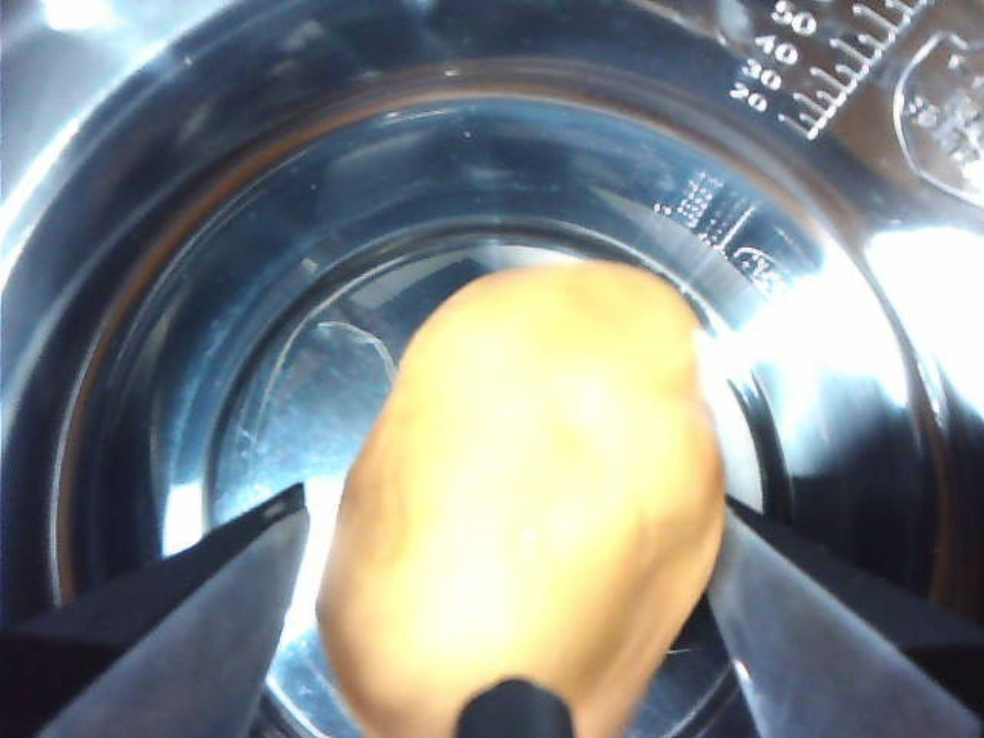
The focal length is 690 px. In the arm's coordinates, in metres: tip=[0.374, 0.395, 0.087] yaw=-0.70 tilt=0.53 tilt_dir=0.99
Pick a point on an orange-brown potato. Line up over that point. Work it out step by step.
Orange-brown potato: at (531, 477)
Spot straight below the gripper: (503, 500)
Offset right in the picture ≈ 0.006 m
Offset up in the picture ≈ 0.005 m
Picture right, in the arm's axes = (cos(yaw), sin(yaw)) = (cos(-0.70), sin(-0.70)) = (0.765, -0.644)
Picture up, in the arm's axes = (-sin(yaw), cos(yaw)) = (0.644, 0.765)
Move = offset right × picture right + offset up × picture up = 0.006 × (0.765, -0.644) + 0.005 × (0.644, 0.765) = (0.008, 0.000) m
New position = tip + move = (0.374, 0.395) + (0.008, 0.000) = (0.382, 0.395) m
Distance to move = √(0.008² + 0.000²) = 0.008 m
Lined up to begin with (within 0.02 m)? 0.008 < 0.02, so yes
